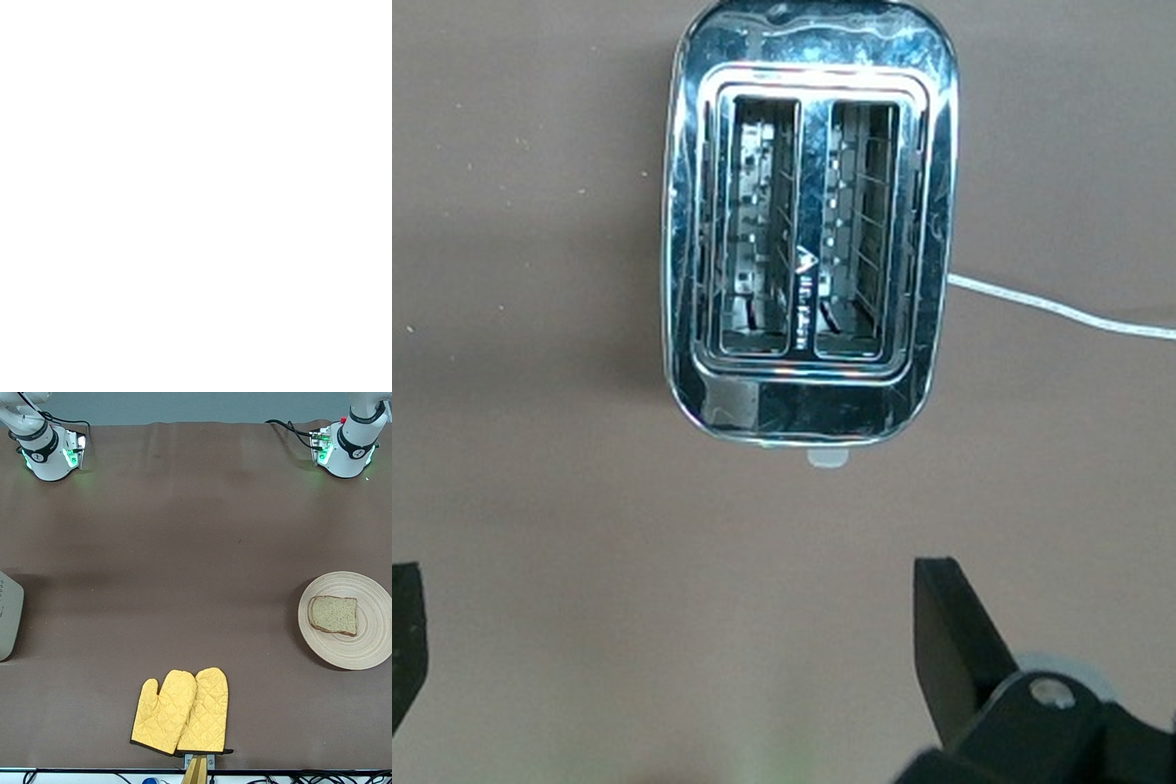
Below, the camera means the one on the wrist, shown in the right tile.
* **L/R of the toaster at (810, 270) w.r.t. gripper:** right
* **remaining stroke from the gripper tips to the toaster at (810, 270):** 0.287 m
